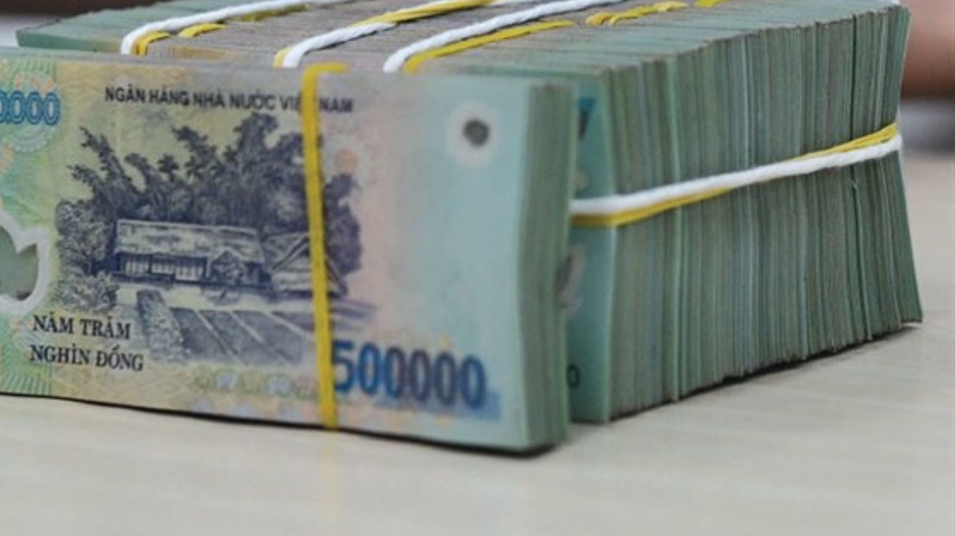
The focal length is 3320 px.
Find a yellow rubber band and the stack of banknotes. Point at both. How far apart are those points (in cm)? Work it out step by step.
Yellow rubber band: at (316, 238), depth ≈ 63.3 cm
Stack of banknotes: at (410, 200), depth ≈ 62.4 cm
Offset across the image ≈ 1.9 cm
Depth offset = 63.3 - 62.4 = 0.9 cm
Straight-line distance = √(offset across the image² + depth offset²) = √(1.9² + 0.9²) = 2.1 cm
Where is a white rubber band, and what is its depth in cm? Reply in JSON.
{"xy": [291, 2], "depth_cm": 72.3}
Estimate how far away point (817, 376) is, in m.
0.682
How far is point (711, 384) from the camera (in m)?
0.668
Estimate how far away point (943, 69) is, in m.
0.990
